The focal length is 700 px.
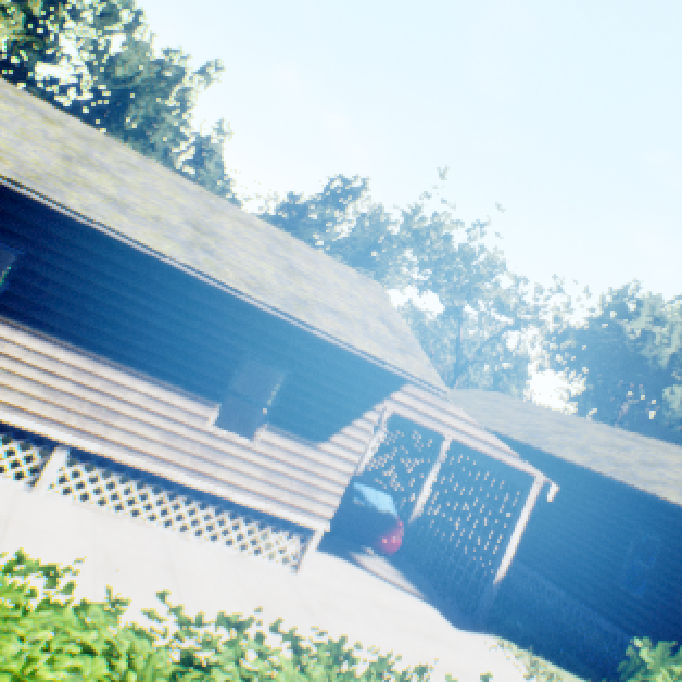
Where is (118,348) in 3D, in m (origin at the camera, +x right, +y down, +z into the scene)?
(-3.78, 0.06, 13.34)

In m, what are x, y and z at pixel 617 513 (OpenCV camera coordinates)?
(7.83, 4.83, 18.91)

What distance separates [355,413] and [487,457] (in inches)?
245

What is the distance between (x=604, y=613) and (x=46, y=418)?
14091mm

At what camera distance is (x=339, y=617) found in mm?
13238

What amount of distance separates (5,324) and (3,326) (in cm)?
5

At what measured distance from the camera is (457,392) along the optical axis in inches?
1346

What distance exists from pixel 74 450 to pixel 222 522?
13.8 ft

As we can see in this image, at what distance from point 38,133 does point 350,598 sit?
36.1 feet

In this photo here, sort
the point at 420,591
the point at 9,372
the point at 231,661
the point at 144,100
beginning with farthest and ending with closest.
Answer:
the point at 144,100, the point at 420,591, the point at 9,372, the point at 231,661

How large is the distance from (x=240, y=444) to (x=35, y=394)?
139 inches

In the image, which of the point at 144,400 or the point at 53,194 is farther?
the point at 144,400

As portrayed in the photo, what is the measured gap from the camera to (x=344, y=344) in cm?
1328

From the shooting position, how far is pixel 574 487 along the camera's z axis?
68.6 ft

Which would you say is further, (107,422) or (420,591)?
(420,591)

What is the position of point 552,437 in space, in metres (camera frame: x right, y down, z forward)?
(7.34, 3.28, 23.27)

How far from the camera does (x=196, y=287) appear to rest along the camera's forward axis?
13.6 metres

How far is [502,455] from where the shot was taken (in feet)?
52.6

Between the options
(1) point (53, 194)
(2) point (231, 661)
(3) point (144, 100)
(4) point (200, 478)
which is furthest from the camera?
(3) point (144, 100)

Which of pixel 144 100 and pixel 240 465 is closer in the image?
pixel 240 465

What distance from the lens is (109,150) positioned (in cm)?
1650

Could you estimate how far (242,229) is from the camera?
55.1 ft

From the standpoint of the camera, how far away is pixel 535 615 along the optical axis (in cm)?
2032
